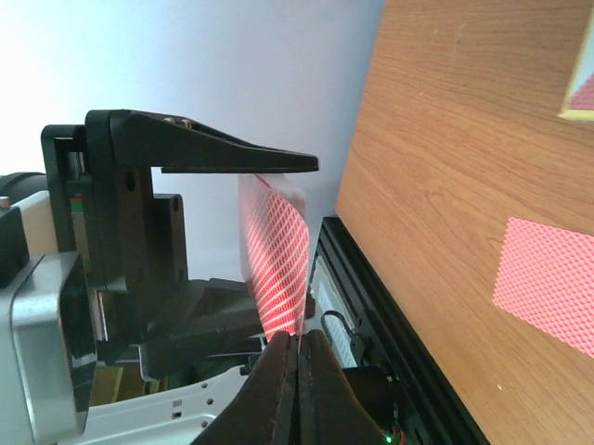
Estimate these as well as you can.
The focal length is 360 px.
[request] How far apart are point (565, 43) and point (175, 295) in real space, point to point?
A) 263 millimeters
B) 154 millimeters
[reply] A
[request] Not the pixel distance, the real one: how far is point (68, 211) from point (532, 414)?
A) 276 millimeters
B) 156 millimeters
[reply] A
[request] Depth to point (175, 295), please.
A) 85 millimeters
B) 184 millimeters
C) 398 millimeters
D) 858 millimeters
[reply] B
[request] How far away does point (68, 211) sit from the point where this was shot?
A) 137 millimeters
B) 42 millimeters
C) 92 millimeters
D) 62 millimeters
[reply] A
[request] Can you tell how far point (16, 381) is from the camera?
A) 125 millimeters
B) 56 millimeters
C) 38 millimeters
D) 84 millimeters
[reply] D
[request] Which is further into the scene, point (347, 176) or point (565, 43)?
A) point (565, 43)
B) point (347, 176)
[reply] B
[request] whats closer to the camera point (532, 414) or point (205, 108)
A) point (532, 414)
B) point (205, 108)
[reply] A
